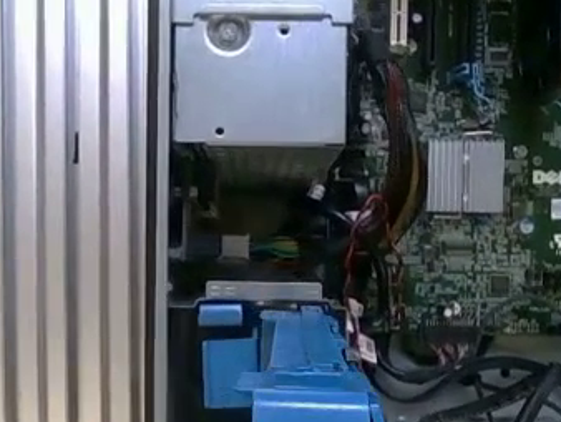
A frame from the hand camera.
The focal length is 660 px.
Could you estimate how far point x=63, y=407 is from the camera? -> Approximately 384 mm.
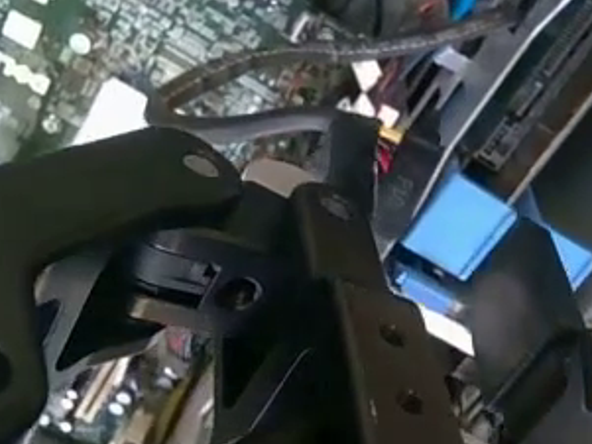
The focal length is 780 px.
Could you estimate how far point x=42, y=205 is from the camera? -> Approximately 92 mm.
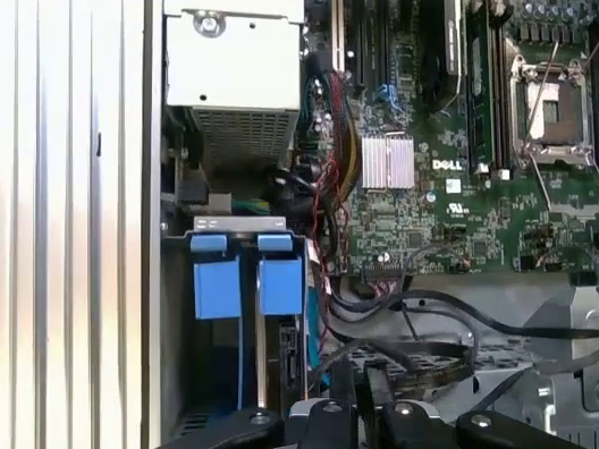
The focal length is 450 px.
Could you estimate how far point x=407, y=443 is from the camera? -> Approximately 94 mm.
